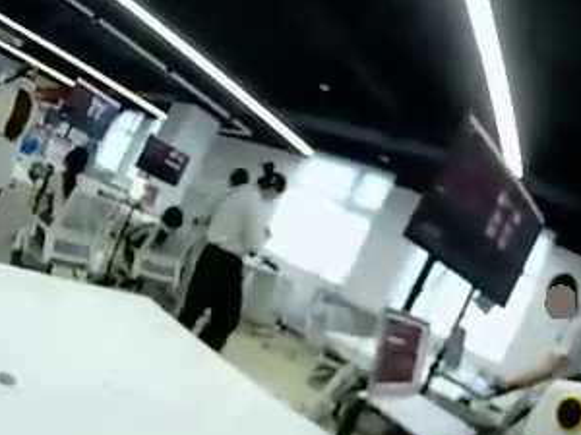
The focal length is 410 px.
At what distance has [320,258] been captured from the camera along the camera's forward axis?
5.317m

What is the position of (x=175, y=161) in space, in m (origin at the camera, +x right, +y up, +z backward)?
(-1.115, 0.551, -3.799)

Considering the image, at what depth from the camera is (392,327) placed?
1.022 m

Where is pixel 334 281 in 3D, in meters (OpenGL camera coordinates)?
(0.547, -0.806, -5.109)

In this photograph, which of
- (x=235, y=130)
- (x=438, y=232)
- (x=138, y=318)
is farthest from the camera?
(x=235, y=130)

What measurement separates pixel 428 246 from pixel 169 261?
2.801m

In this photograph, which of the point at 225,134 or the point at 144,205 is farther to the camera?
the point at 225,134

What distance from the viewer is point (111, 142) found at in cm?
615.5

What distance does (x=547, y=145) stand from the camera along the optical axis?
9.632ft

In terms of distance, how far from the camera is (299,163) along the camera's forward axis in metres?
5.999

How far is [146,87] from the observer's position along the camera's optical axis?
6.424 m

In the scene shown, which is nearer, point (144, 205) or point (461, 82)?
point (461, 82)

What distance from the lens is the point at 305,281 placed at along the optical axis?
17.069 ft

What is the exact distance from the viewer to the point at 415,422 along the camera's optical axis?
2.936 ft

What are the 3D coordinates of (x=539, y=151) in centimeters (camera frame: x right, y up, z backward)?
(210.7, 65.5, -307.6)

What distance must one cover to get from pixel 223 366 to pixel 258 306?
3.796 m

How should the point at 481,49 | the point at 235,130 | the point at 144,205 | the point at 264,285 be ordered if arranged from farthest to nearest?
the point at 235,130 → the point at 264,285 → the point at 144,205 → the point at 481,49

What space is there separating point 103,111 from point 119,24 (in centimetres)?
220.0

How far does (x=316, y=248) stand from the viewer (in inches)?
212.38

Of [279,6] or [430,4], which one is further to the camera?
[279,6]

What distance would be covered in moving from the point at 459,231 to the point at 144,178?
336.7cm

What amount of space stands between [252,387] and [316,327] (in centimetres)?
376.3

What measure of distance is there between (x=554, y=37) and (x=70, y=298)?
2621mm
